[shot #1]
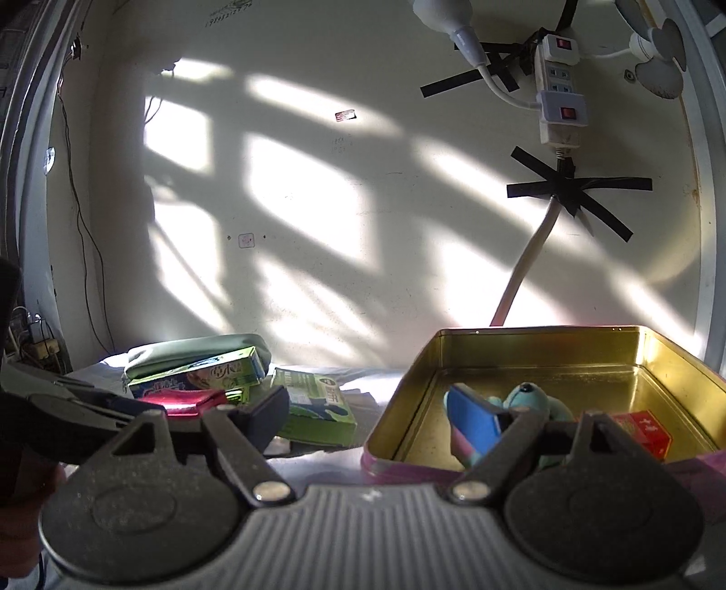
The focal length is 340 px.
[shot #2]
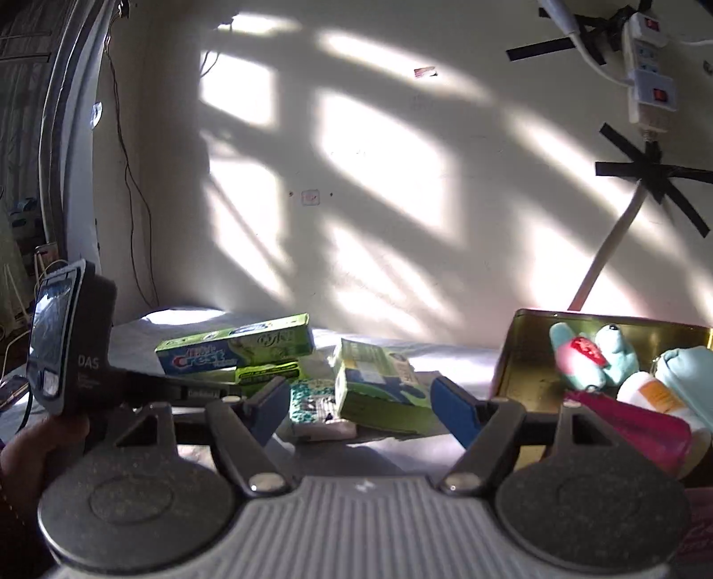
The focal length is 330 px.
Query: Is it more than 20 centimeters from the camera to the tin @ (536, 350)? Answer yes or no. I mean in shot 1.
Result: yes
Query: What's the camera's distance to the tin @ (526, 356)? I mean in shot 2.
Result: 38.5 centimeters
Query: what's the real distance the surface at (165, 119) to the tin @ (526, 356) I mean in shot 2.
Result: 89.4 centimeters
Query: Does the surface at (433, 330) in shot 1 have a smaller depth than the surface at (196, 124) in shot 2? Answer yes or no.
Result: yes
